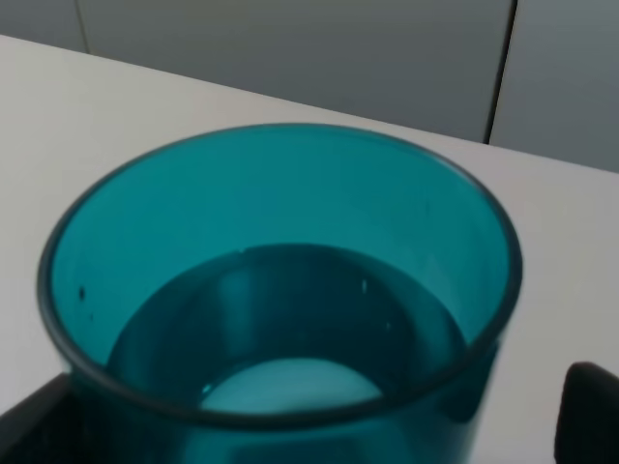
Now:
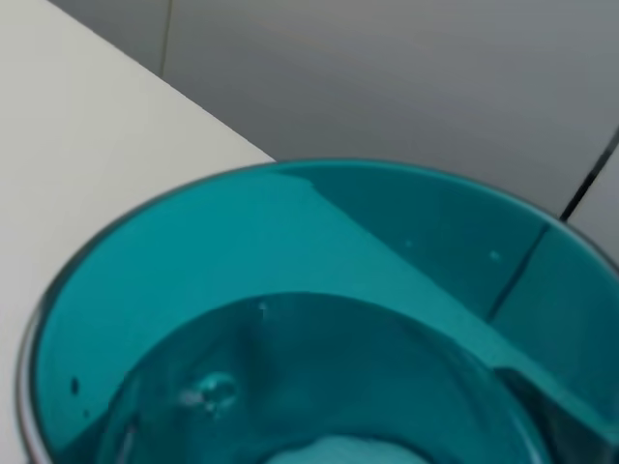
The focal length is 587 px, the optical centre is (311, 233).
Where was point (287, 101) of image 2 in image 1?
[212, 33]
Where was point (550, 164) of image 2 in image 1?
out of view
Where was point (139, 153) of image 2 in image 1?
[68, 104]
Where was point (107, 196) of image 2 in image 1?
[47, 145]
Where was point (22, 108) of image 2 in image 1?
out of view
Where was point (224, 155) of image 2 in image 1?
[153, 81]
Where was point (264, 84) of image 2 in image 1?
[184, 26]
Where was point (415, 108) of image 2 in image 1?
out of view
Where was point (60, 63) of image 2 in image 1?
out of view
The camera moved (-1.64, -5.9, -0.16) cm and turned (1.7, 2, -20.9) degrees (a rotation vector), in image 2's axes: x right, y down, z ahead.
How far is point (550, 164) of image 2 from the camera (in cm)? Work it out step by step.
Match in image 1: out of view, so can't triangulate
Depth ≈ 39.3 cm
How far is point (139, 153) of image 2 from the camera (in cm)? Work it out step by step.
Match in image 1: (68, 104)
Lens distortion: small
Without the rotation = (68, 104) rotated by (-1.7, -2, 20.9) degrees = (106, 38)
Shift in y = 38 - 153 = -115 px
Pixels from centre = 38 - 233 = -195 px
Depth = (focal length · move down - pixels from centre · move ahead) / shift = (587 · (-5.9) - (-195) · (-0.16)) / (-115) = (-3463.3 - 31.2) / (-115) = -3494.5 / (-115) = 30.4 cm
